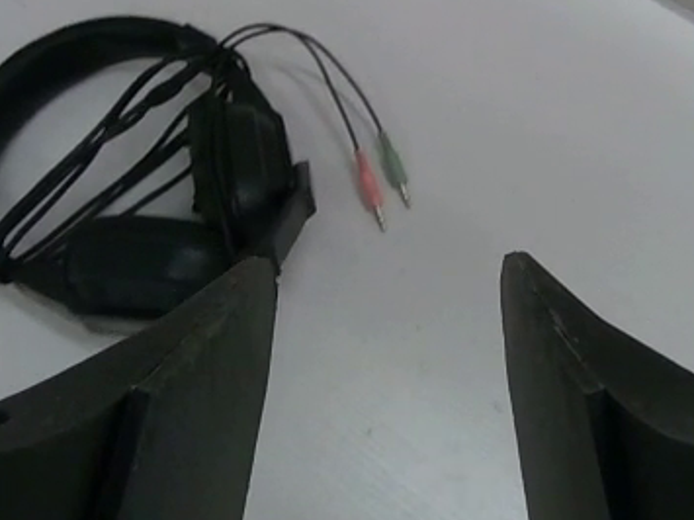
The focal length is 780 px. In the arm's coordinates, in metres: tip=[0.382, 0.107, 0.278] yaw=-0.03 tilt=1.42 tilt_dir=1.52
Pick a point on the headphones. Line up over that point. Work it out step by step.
Headphones: at (130, 264)
Spot straight below the gripper: (341, 490)
Gap right in the image ≈ -0.100 m
Gap up in the image ≈ 0.083 m
Image right, in the arm's axes = (cos(yaw), sin(yaw)) = (cos(-0.03), sin(-0.03)) = (1.000, -0.030)
Image up, in the arm's axes = (-sin(yaw), cos(yaw)) = (0.030, 1.000)
Move = gap right × image right + gap up × image up = -0.100 × (1.000, -0.030) + 0.083 × (0.030, 1.000) = (-0.098, 0.086) m
Target = tip + move = (0.382, 0.107) + (-0.098, 0.086) = (0.284, 0.193) m
Distance to move = √((-0.098)² + 0.086²) = 0.130 m
Lined up before moving (within 0.02 m)? 0.130 ≥ 0.02, so no
